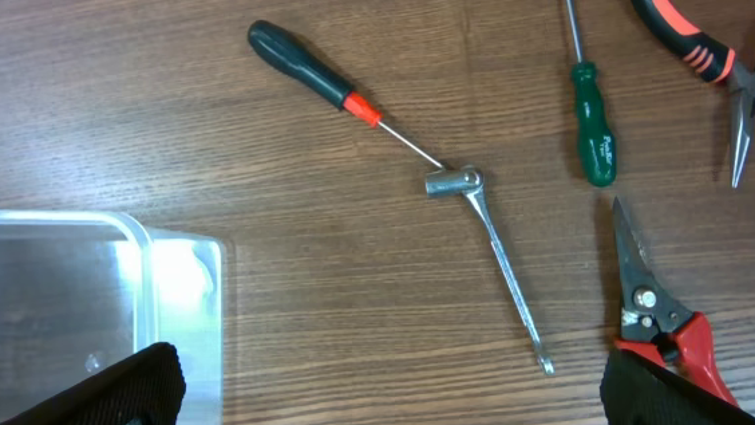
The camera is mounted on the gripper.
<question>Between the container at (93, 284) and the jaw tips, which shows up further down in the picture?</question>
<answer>the jaw tips</answer>
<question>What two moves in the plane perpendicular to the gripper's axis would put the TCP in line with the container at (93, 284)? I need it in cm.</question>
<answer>left 19.4 cm, down 9.0 cm</answer>
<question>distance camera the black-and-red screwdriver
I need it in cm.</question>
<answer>26.1 cm</answer>
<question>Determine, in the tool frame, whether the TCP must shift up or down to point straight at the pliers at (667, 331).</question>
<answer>down</answer>
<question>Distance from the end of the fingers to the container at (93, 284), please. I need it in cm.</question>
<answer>26.6 cm</answer>
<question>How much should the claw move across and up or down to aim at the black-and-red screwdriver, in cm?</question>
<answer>left 7.0 cm, up 5.0 cm</answer>
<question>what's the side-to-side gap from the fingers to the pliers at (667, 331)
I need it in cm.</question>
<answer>right 15.5 cm</answer>
